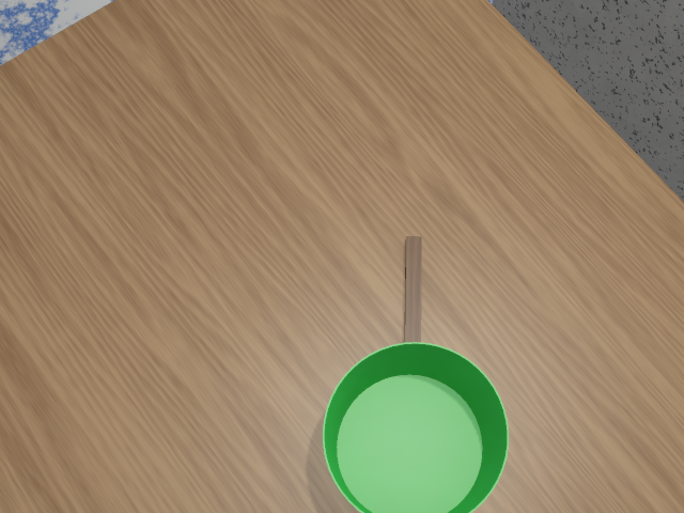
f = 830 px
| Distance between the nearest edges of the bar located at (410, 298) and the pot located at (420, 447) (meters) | 0.01 m |
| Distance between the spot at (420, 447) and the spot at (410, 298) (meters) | 0.11 m |
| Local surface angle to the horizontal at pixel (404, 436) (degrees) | 0° |
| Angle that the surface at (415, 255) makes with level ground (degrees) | 0° |
